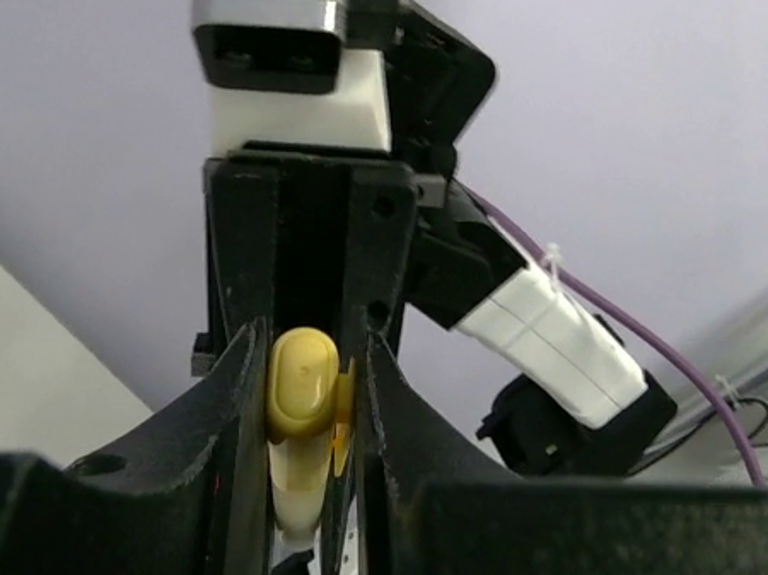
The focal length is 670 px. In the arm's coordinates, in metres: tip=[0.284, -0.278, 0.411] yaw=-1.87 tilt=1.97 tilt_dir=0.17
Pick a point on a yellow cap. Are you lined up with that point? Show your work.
Yellow cap: pixel (301, 400)
Spot straight below the gripper: below the image
Gap right in the image ≈ -0.008 m
Gap up in the image ≈ -0.049 m (measured parallel to the ground, though from here the point appears above the landing spot)
Image right, in the arm's axes = (cos(yaw), sin(yaw)) = (cos(-1.87), sin(-1.87)) = (-0.295, -0.956)
Image up, in the arm's axes = (-sin(yaw), cos(yaw)) = (0.956, -0.295)
Move = gap right × image right + gap up × image up = -0.008 × (-0.295, -0.956) + (-0.049) × (0.956, -0.295) = (-0.044, 0.022) m
New position = tip + move = (0.284, -0.278) + (-0.044, 0.022) = (0.240, -0.256) m
Distance to move = √((-0.044)² + 0.022²) = 0.049 m
Lined up (within 0.02 m)? 0.049 ≥ 0.02, so no
